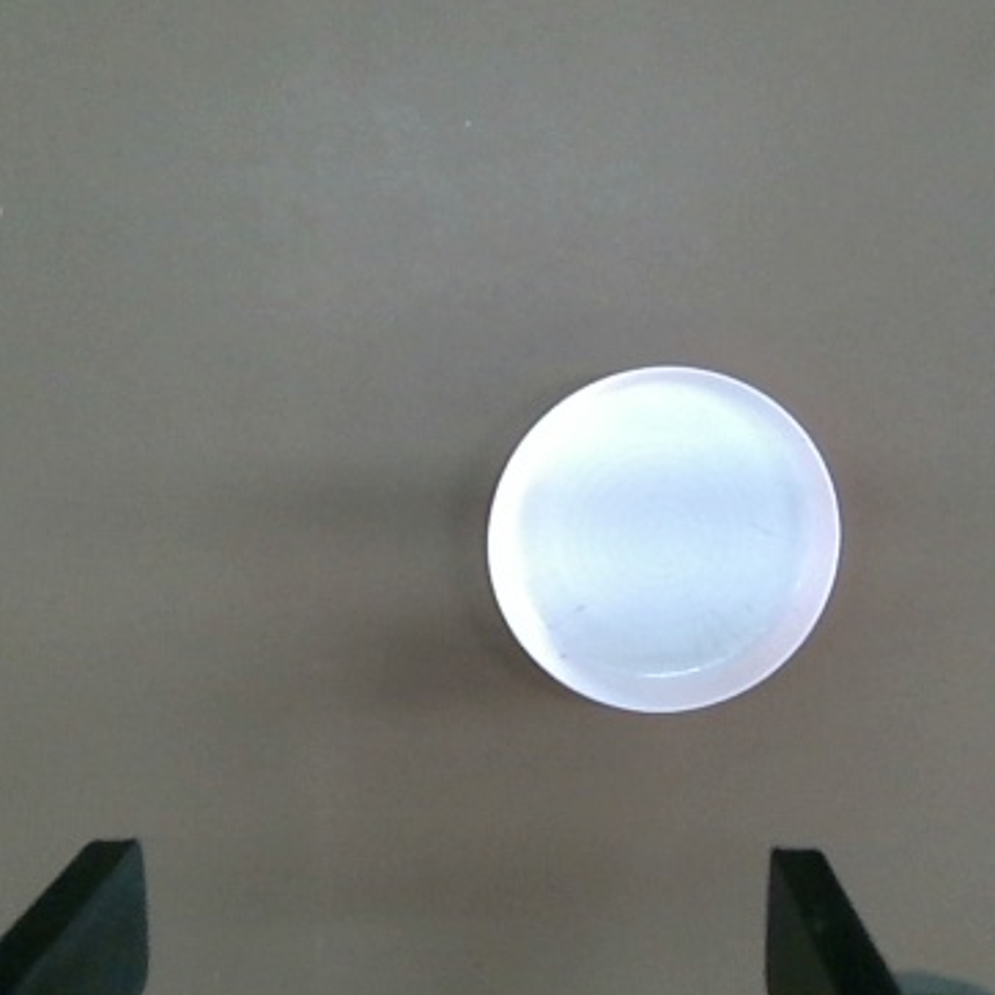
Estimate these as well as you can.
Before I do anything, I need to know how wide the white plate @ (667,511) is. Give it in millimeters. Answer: 183 millimeters
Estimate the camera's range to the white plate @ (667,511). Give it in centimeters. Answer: 56.1 centimeters
